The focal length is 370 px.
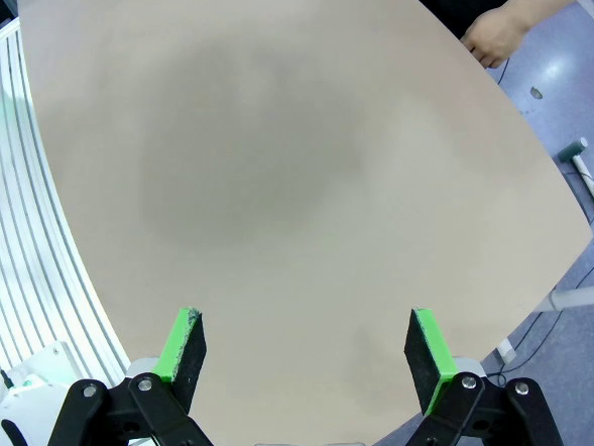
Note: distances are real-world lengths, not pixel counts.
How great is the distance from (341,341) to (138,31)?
493 mm

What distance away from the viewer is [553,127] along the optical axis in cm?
151.6

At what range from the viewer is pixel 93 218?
1.231ft

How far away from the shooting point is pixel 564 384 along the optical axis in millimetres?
1173

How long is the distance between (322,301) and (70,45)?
519 mm

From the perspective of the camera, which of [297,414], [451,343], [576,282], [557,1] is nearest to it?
[297,414]

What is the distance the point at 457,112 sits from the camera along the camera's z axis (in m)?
0.439

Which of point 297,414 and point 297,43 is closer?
point 297,414

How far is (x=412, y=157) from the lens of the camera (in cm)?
41.6

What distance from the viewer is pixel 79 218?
1.227 feet

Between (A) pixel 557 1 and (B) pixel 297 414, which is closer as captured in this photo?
(B) pixel 297 414

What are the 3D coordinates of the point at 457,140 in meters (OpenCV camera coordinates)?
(0.204, -0.105, 0.428)

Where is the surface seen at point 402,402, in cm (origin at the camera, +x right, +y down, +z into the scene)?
(11.2, 18.9, 34.4)

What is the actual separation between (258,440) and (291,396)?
0.060 meters

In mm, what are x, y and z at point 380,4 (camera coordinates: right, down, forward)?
(129, -336, 484)

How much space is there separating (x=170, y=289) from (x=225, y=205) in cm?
10.6

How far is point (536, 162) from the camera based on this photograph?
0.430m

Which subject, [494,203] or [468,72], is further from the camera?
[468,72]

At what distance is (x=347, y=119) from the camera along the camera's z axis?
16.68 inches

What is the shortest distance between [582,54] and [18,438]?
2.979 m

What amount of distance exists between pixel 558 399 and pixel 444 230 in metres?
1.432

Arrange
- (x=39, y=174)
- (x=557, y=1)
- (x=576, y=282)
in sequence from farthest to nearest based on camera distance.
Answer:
(x=576, y=282), (x=39, y=174), (x=557, y=1)

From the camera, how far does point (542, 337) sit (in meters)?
1.223
